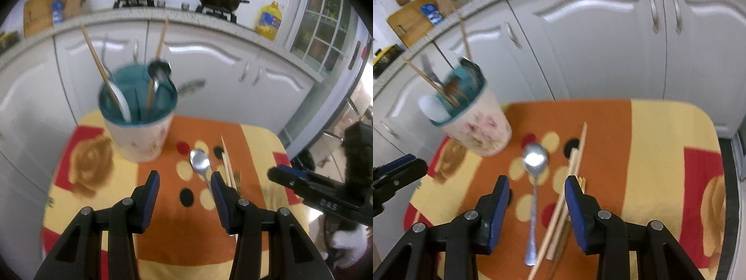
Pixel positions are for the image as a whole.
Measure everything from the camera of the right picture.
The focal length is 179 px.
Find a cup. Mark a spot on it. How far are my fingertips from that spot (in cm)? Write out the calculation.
Where the fingertips would meet: at (535, 184), depth ≈ 12.9 cm
Cup: at (473, 127), depth ≈ 26.3 cm
Forward = object depth - fingertip depth = 26.3 - 12.9 = 13.4 cm
Right of the fingertips ≈ -9.3 cm
Down from the fingertips ≈ -4.9 cm
Straight-line distance = sqrt(forward^2 + right^2 + down^2) = sqrt(13.4^2 + (-9.3)^2 + (-4.9)^2) = 17.0 cm
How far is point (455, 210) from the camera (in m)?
0.279
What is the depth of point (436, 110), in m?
0.253
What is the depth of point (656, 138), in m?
0.215
